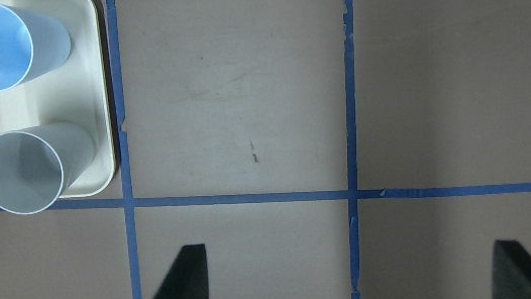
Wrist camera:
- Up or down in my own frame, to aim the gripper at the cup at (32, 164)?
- Down.
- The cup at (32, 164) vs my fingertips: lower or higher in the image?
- Higher.
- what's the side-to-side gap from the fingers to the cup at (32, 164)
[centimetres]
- 29.3 centimeters to the left.
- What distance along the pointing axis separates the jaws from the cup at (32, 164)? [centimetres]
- Approx. 30.1 centimeters.
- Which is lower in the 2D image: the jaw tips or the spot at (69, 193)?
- The jaw tips.
